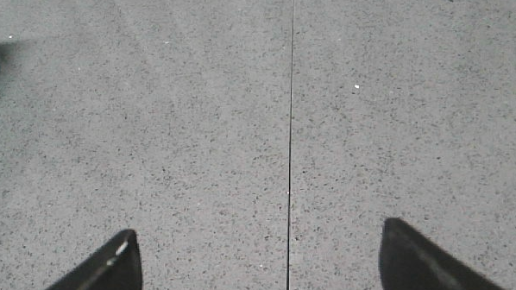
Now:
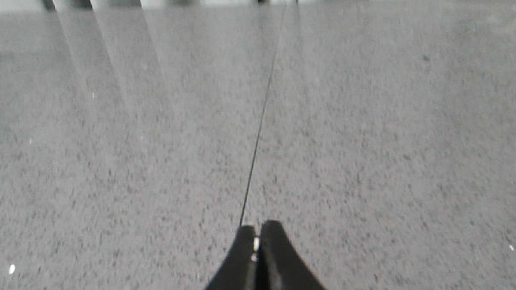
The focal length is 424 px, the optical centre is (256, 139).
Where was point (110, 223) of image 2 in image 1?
[177, 221]
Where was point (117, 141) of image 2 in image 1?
[162, 134]
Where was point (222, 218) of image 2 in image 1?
[272, 208]
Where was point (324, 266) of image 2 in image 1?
[368, 247]
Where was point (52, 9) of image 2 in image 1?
out of view
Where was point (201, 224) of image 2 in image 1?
[255, 216]
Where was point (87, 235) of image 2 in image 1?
[160, 234]
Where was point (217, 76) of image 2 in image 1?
[239, 46]
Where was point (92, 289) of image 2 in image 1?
[177, 285]
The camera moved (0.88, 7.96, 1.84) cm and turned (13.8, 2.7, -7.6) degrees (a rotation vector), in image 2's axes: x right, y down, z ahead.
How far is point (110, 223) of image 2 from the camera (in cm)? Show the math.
In image 1: (177, 221)
Lens distortion: small
Corrected for the turn = (177, 221) rotated by (-13.8, -2.7, 7.6) degrees = (131, 322)
Disparity in y = 322 - 223 = 99 px
Pixels from centre = 322 - 139 = 183 px
Depth = (focal length * move down - pixels from centre * move ahead) / disparity = (424 * 7.96 - 183 * 1.84) / 99 = (3375.04 - 336.72) / 99 = 3038.32 / 99 = 30.7 cm
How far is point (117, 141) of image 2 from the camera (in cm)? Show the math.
In image 1: (162, 134)
Lens distortion: small
Corrected for the turn = (162, 134) rotated by (-13.8, -2.7, 7.6) degrees = (133, 224)
Disparity in y = 224 - 141 = 83 px
Pixels from centre = 224 - 139 = 85 px
Depth = (focal length * move down - pixels from centre * move ahead) / disparity = (424 * 7.96 - 85 * 1.84) / 83 = (3375.04 - 156.4) / 83 = 3218.64 / 83 = 38.8 cm
